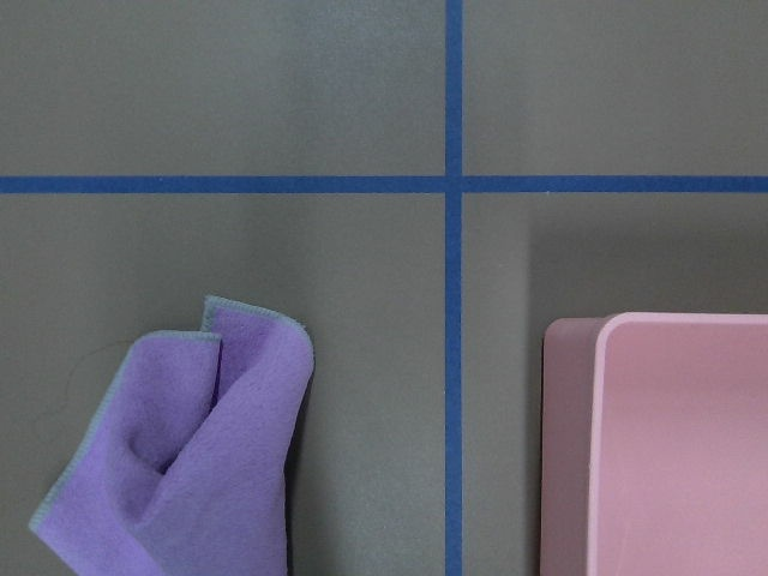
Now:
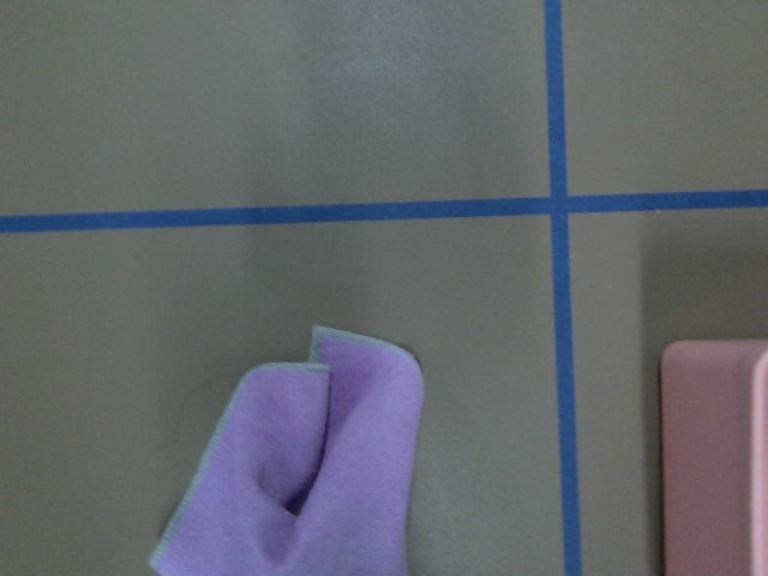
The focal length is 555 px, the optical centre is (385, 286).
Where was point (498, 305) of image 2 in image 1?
[390, 280]
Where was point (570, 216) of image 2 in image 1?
[464, 195]
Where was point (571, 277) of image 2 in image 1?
[462, 255]
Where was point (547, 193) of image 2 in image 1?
[443, 172]
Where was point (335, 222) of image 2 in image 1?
[231, 192]
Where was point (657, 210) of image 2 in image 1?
[546, 192]
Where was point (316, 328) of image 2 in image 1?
[208, 297]
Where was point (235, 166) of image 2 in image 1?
[133, 132]
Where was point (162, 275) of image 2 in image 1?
[55, 239]
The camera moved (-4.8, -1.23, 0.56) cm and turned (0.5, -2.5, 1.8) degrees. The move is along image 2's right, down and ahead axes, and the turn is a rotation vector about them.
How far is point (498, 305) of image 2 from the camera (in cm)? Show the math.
Same point in image 1: (390, 280)
Lens distortion: small
With the camera's turn undone = (390, 280) rotated by (-0.5, 2.5, -1.8) degrees = (414, 284)
Disparity in x = 414 − 498 = -84 px
Pixels from centre = 414 − 385 = 29 px
Depth = (focal length × move right − pixels from centre × move ahead) / disparity = (555 × (-4.8) − 29 × 0.56) / (-84) = (-2664 − 16.24) / (-84) = -2680.24 / (-84) = 31.9 cm
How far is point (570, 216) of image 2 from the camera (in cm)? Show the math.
Same point in image 1: (464, 195)
Lens distortion: small
With the camera's turn undone = (464, 195) rotated by (-0.5, 2.5, -1.8) degrees = (486, 197)
Disparity in x = 486 − 570 = -84 px
Pixels from centre = 486 − 385 = 101 px
Depth = (focal length × move right − pixels from centre × move ahead) / disparity = (555 × (-4.8) − 101 × 0.56) / (-84) = (-2664 − 56.56) / (-84) = -2720.56 / (-84) = 32.4 cm
